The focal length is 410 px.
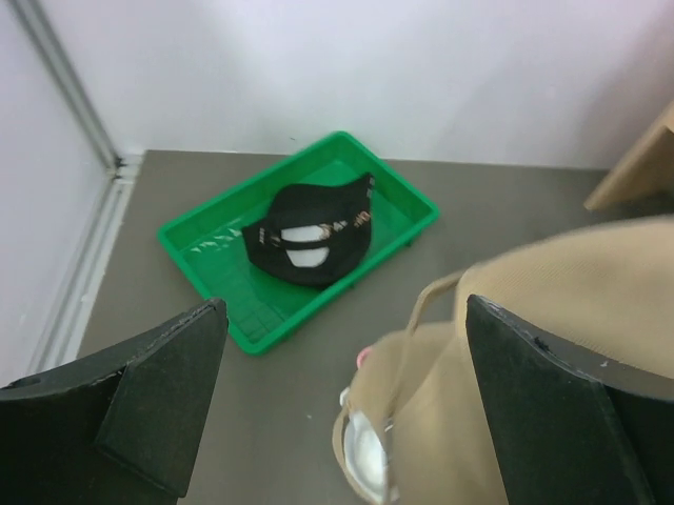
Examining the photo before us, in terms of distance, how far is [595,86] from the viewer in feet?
2.216

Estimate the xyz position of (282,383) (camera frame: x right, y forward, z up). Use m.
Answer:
(-0.080, 0.553, -0.175)

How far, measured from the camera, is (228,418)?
0.523m

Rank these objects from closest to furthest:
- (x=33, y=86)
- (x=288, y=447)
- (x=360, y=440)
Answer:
(x=360, y=440) → (x=288, y=447) → (x=33, y=86)

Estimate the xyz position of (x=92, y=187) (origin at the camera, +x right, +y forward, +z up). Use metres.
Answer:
(-0.447, 0.727, 0.117)

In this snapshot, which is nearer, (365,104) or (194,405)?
(194,405)

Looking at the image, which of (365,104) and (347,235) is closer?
(347,235)

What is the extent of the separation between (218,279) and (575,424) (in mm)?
595

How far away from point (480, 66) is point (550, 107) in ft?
0.543

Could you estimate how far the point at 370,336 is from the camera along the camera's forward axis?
1.966 feet

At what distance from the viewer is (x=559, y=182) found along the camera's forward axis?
0.803 meters

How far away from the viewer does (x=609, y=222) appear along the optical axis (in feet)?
2.481

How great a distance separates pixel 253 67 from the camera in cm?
63.7

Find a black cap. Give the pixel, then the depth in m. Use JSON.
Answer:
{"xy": [311, 237], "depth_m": 0.671}

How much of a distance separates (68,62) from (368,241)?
52.2cm

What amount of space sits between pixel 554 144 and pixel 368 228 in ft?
1.489

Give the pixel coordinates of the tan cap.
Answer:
(558, 317)

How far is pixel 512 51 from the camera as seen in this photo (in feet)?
2.035

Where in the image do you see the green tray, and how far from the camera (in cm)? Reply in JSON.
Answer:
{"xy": [201, 237], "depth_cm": 65.7}

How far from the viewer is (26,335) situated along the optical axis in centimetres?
57.5
